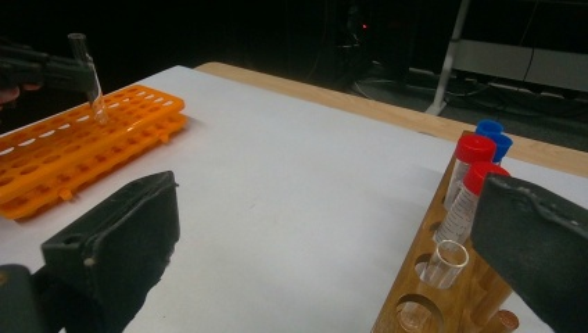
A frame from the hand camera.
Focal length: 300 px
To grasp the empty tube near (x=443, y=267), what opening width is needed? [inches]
About 0.6in.

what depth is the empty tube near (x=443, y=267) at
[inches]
The empty tube near (x=443, y=267) sits about 5.8in away.

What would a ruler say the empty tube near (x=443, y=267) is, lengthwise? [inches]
Maybe 1.1in.

